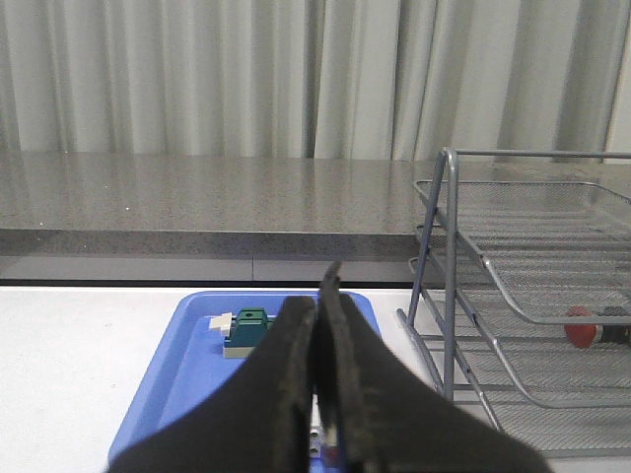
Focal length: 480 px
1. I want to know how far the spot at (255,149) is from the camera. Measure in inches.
46.6 in
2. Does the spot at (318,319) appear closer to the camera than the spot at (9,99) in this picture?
Yes
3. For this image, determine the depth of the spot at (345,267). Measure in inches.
30.1 in
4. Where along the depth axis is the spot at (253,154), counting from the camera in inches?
46.8 in
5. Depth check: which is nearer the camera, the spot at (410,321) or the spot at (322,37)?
The spot at (410,321)
